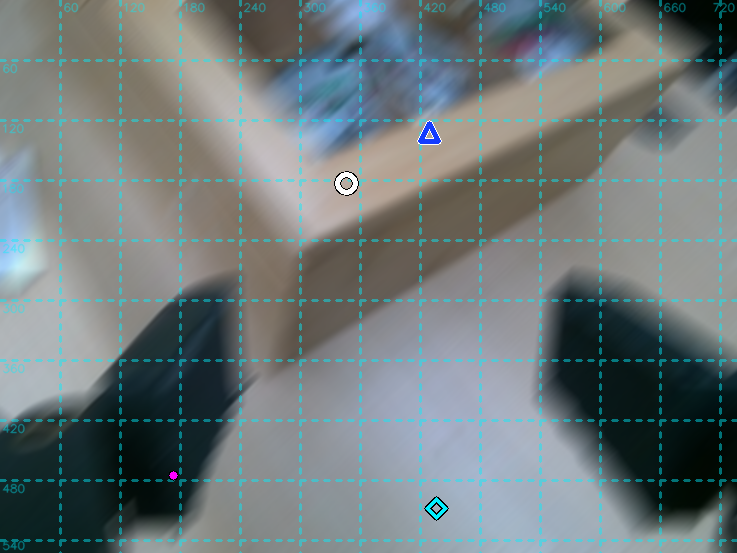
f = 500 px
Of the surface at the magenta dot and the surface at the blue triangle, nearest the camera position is the surface at the magenta dot.
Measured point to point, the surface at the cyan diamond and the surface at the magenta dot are 5.8 inches apart.
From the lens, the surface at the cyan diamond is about 7.5 inches away.
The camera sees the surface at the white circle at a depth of 5.6 inches.
